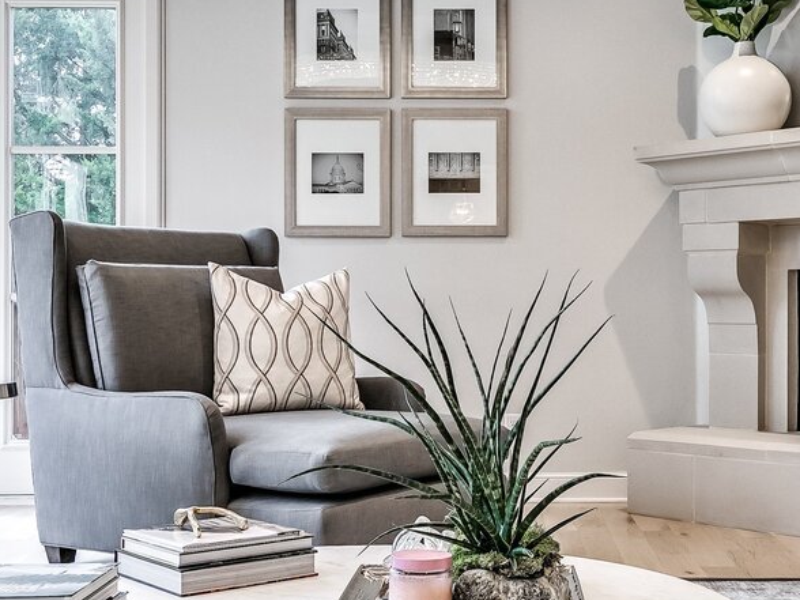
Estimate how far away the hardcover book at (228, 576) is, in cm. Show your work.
Endpoints: (120, 575), (316, 573)
Real size ~ 29.6 cm
Size in the image = sqrt((316 - 120)**2 + (575 - 573)**2) = 196 px
Focal length ~ 1120 px
Depth = focal length * real size / size in the image = 1120 * 29.6 / 196 = 169.1 cm
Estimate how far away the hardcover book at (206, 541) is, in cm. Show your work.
Endpoints: (122, 537), (312, 537)
Real size ~ 29.1 cm
Size in the image = 312 - 122 = 190 px
Depth = focal length * real size / size in the image = 1120 * 29.1 / 190 = 171.5 cm
